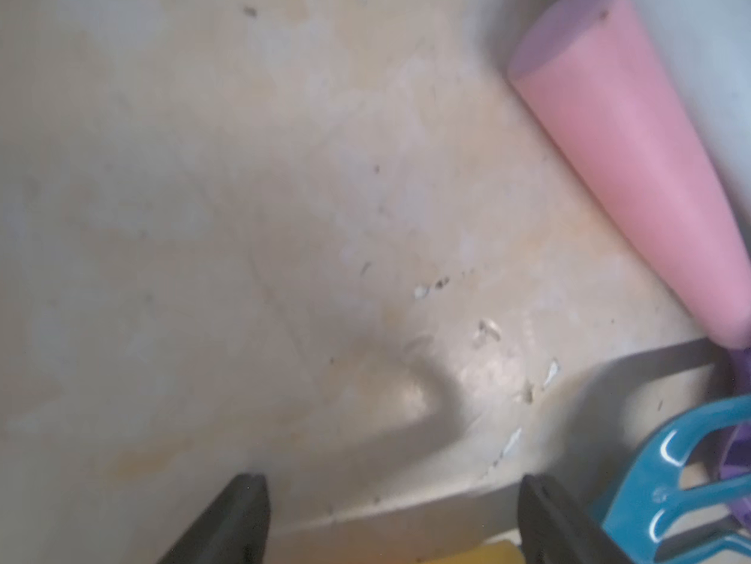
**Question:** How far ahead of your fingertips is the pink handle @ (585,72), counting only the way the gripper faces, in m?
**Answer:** 0.024

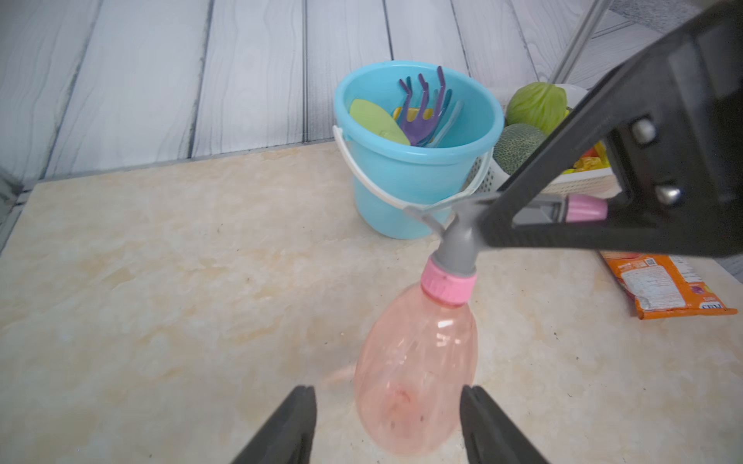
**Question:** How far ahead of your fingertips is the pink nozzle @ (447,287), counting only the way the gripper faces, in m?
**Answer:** 0.047

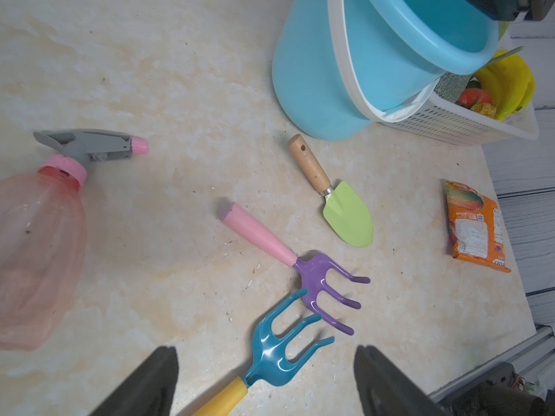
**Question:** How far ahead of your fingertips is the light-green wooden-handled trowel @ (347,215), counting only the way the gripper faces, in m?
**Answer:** 0.245

